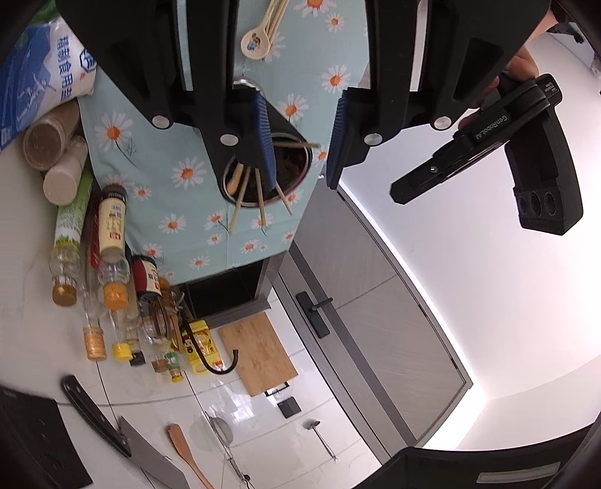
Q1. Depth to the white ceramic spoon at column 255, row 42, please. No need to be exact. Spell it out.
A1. twenty-two centimetres

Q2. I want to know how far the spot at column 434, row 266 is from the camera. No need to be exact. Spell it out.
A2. one hundred thirty-eight centimetres

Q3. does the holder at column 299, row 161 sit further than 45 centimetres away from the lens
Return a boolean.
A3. false

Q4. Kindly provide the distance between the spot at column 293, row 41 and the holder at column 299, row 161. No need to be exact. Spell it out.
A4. twenty centimetres

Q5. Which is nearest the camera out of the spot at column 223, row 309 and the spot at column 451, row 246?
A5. the spot at column 223, row 309

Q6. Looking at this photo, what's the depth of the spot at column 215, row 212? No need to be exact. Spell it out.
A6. forty-seven centimetres

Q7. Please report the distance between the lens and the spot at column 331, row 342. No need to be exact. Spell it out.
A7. one hundred fourteen centimetres

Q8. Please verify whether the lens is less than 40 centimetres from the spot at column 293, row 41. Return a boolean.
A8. true

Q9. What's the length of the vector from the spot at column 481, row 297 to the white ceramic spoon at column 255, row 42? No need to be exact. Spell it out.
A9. one hundred sixty-one centimetres

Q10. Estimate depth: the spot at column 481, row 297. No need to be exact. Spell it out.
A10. one hundred ten centimetres

